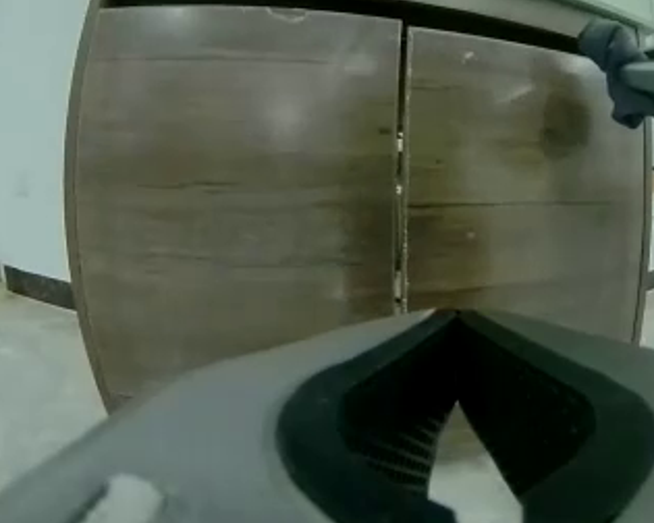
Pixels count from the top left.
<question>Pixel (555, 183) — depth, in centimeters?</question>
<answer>29.3 centimeters</answer>
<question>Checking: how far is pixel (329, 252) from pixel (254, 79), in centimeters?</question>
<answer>18.9 centimeters</answer>
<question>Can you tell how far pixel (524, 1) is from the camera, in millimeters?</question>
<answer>229 millimeters</answer>
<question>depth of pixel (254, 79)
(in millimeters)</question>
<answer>288 millimeters</answer>
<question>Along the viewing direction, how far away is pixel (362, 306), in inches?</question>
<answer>13.6 inches</answer>
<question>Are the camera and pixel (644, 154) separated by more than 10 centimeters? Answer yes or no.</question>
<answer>yes</answer>
